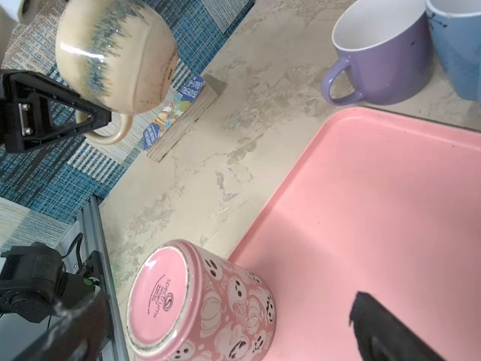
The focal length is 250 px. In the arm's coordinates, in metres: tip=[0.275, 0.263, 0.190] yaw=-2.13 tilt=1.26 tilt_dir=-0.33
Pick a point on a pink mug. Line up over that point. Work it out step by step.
Pink mug: at (200, 311)
Spot straight below the gripper: (354, 356)
Error right in the picture ~ -0.070 m
Error up in the picture ~ 0.021 m
Picture right, in the arm's axes = (cos(yaw), sin(yaw)) = (cos(-2.13), sin(-2.13)) = (-0.531, -0.848)
Picture up, in the arm's axes = (-sin(yaw), cos(yaw)) = (0.848, -0.531)
Move = error right * picture right + error up * picture up = -0.070 * (-0.531, -0.848) + 0.021 * (0.848, -0.531) = (0.055, 0.048) m
New position = tip + move = (0.275, 0.263) + (0.055, 0.048) = (0.330, 0.311) m
Distance to move = sqrt(0.055**2 + 0.048**2) = 0.073 m
Lined up to begin with (within 0.02 m)? 0.073 >= 0.02, so no
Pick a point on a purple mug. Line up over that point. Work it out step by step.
Purple mug: at (389, 48)
Spot straight below the gripper: (354, 356)
Error right in the picture ~ 0.121 m
Error up in the picture ~ 0.202 m
Picture right, in the arm's axes = (cos(yaw), sin(yaw)) = (cos(-2.13), sin(-2.13)) = (-0.531, -0.848)
Picture up, in the arm's axes = (-sin(yaw), cos(yaw)) = (0.848, -0.531)
Move = error right * picture right + error up * picture up = 0.121 * (-0.531, -0.848) + 0.202 * (0.848, -0.531) = (0.107, -0.210) m
New position = tip + move = (0.275, 0.263) + (0.107, -0.210) = (0.382, 0.053) m
Distance to move = sqrt(0.107**2 + (-0.210)**2) = 0.236 m
Lined up to begin with (within 0.02 m)? 0.236 >= 0.02, so no
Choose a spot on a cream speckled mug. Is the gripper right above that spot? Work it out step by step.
Cream speckled mug: at (117, 53)
Spot straight below the gripper: (354, 356)
Error right in the picture ~ -0.066 m
Error up in the picture ~ 0.173 m
Picture right, in the arm's axes = (cos(yaw), sin(yaw)) = (cos(-2.13), sin(-2.13)) = (-0.531, -0.848)
Picture up, in the arm's axes = (-sin(yaw), cos(yaw)) = (0.848, -0.531)
Move = error right * picture right + error up * picture up = -0.066 * (-0.531, -0.848) + 0.173 * (0.848, -0.531) = (0.182, -0.036) m
New position = tip + move = (0.275, 0.263) + (0.182, -0.036) = (0.457, 0.227) m
Distance to move = sqrt(0.182**2 + (-0.036)**2) = 0.186 m
Lined up (within 0.02 m)? 0.186 >= 0.02, so no
